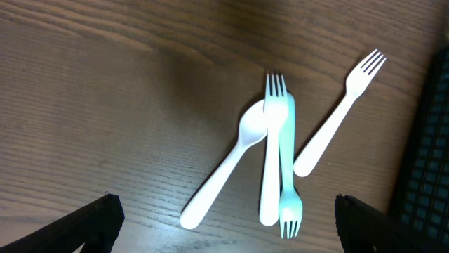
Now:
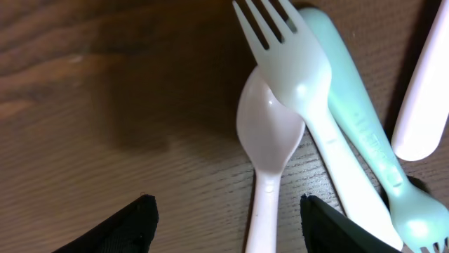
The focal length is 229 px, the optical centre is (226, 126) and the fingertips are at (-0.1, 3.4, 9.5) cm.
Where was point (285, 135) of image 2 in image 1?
[257, 132]
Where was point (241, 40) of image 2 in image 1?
[263, 88]
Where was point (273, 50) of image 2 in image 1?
[273, 97]
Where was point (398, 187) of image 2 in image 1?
[288, 185]
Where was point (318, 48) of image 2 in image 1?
[286, 106]
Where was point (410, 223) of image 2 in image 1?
[285, 207]
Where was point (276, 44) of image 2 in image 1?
[275, 96]
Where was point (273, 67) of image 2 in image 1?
[269, 103]
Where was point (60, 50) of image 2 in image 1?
[190, 43]
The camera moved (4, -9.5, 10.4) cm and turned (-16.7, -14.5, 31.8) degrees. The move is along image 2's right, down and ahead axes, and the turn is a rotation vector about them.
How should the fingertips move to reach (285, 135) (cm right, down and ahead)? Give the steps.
Match in image 1: (257, 132)
Lens distortion: small
Without the rotation = (257, 132) rotated by (16.7, 14.5, -31.8) degrees = (298, 28)
Shift in y = 28 - 135 = -107 px
Pixels from centre = 28 - 126 = -98 px
Depth = (focal length * move down - pixels from centre * move ahead) / shift = (229 * (-9.5) - (-98) * 10.4) / (-107) = (-2175.5 - (-1019.2)) / (-107) = -1156.3 / (-107) = 10.8 cm
Right of the camera = (x - centre x) * depth / focal length = (285 - 226) * 10.8 / 229 = 2.8 cm
Down from the camera = (y - centre y) * depth / focal length = (135 - 126) * 10.8 / 229 = 0.4 cm
Offset = (right, down, depth) - fingertips = (2.8, 0.4, 10.8) - (-0.1, 3.4, 9.5) = (2.9, -3.0, 1.3) cm
Between the fingers? no
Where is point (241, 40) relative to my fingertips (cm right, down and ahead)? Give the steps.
Match in image 1: (263, 88)
Lens distortion: small
Without the rotation = (263, 88) rotated by (16.7, 14.5, -31.8) degrees = (280, -23)
Shift in y = -23 - 40 = -63 px
Pixels from centre = -23 - 126 = -149 px
Depth = (focal length * move down - pixels from centre * move ahead) / shift = (229 * (-9.5) - (-149) * 10.4) / (-63) = (-2175.5 - (-1549.6)) / (-63) = -625.9 / (-63) = 9.9 cm
Right of the camera = (x - centre x) * depth / focal length = (241 - 226) * 9.9 / 229 = 0.6 cm
Down from the camera = (y - centre y) * depth / focal length = (40 - 126) * 9.9 / 229 = -3.7 cm
Offset = (right, down, depth) - fingertips = (0.6, -3.7, 9.9) - (-0.1, 3.4, 9.5) = (0.7, -7.1, 0.4) cm
Between the fingers? no
